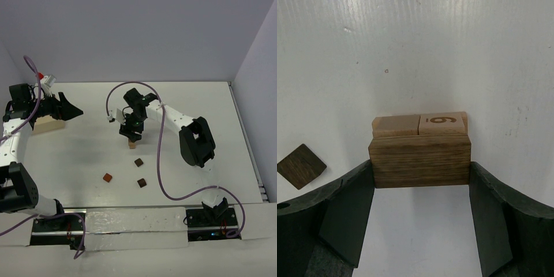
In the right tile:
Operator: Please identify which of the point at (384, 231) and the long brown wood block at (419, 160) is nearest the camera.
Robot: the long brown wood block at (419, 160)
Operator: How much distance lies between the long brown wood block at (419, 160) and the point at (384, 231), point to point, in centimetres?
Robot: 14.5 centimetres
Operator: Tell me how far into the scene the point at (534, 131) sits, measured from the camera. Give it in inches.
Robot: 7.3 inches
